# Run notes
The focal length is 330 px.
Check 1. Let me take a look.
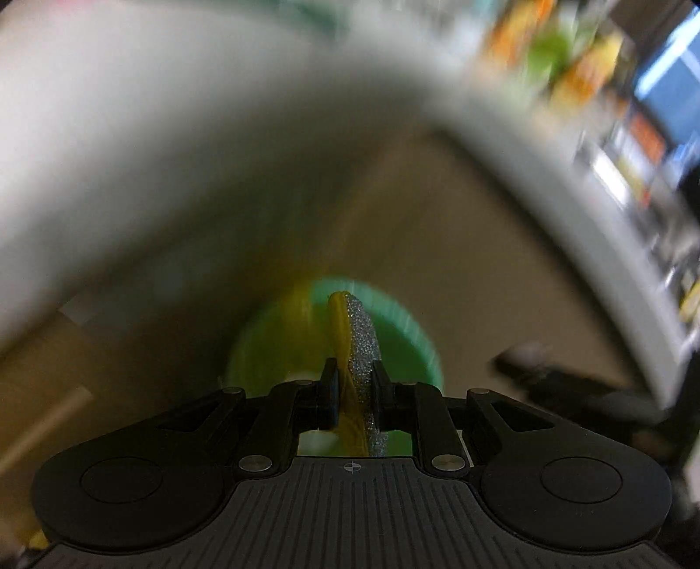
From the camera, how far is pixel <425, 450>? About 65 millimetres.
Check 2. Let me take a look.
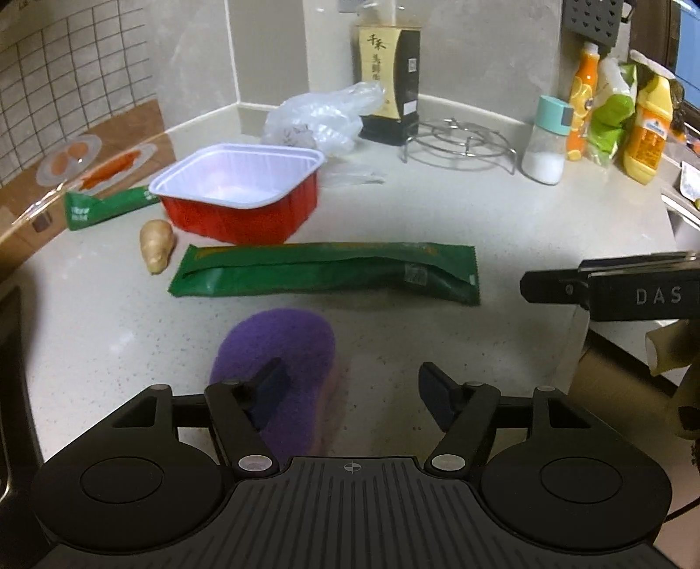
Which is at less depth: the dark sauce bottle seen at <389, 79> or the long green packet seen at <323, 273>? The long green packet.
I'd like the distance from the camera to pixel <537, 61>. About 324 millimetres.
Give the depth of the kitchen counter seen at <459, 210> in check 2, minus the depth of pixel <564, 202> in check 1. 61 millimetres.
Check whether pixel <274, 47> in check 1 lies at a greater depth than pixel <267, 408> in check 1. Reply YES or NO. YES.
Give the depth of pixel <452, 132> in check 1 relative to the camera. About 304 millimetres.
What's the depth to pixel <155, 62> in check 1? About 109 millimetres.
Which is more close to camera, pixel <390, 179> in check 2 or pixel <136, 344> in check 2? Pixel <136, 344> in check 2.
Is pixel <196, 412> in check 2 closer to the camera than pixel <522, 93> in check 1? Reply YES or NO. YES.
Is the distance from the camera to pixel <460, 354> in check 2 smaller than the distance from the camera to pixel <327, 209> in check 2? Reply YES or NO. YES.
